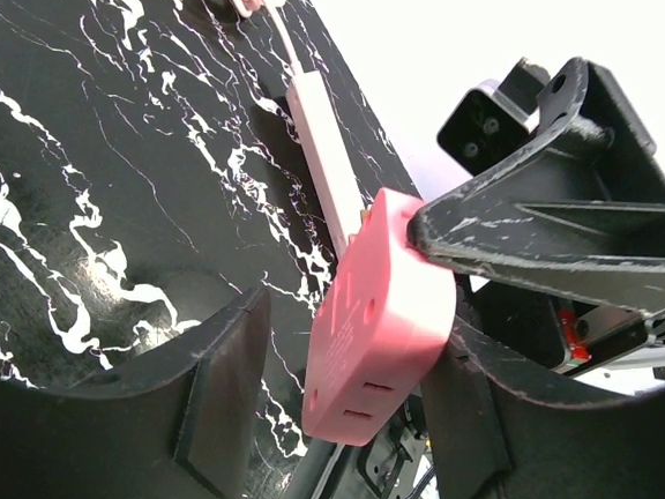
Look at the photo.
What's the z-distance of the spot at x=266, y=246 from the camera? Tell me briefly.
About 37.6 cm.

I'd like the distance from the camera to the spot at x=449, y=400. Answer in a sentence.
The camera is 10.4 cm from the spot at x=449, y=400.

Could you check if the spot at x=591, y=97 is closer to the camera than 20 cm? (yes/no)
yes

I want to know how far the spot at x=491, y=163 is from the camera. Tell me briefly.
Looks like 24.3 cm.

